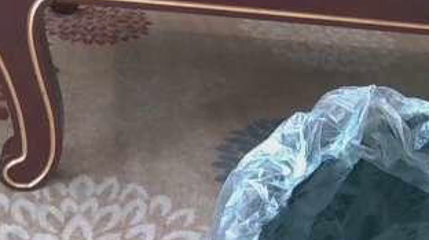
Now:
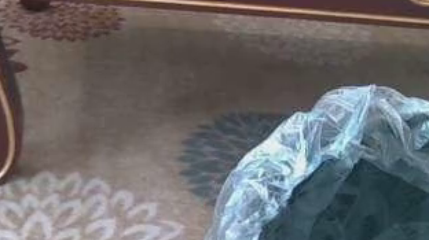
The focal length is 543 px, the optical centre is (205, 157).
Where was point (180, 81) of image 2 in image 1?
[211, 86]
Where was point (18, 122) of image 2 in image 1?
[59, 126]
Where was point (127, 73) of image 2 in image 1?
[158, 77]
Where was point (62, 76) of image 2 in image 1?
[94, 79]
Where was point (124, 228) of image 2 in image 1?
[163, 234]
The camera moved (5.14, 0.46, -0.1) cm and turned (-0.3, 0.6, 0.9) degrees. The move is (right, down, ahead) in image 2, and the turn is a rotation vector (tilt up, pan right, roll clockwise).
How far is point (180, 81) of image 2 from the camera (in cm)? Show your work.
Same point in image 1: (211, 86)
Lens distortion: small
Without the rotation = (211, 86) rotated by (0.3, -0.6, -0.9) degrees = (204, 83)
Shift in x = 204 - 180 = 24 px
Pixels from centre = 204 - 205 = -1 px
Depth = (focal length · move right - pixels from centre · move ahead) / shift = (543 · 5.14 - (-1) · (-0.1)) / 24 = (2791.02 - 0.1) / 24 = 2790.92 / 24 = 116.3 cm
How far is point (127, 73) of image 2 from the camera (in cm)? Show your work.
Same point in image 1: (158, 77)
Lens distortion: small
Without the rotation = (158, 77) rotated by (0.3, -0.6, -0.9) degrees = (151, 75)
Shift in x = 151 - 127 = 24 px
Pixels from centre = 151 - 205 = -54 px
Depth = (focal length · move right - pixels from centre · move ahead) / shift = (543 · 5.14 - (-54) · (-0.1)) / 24 = (2791.02 - 5.4) / 24 = 2785.62 / 24 = 116.1 cm
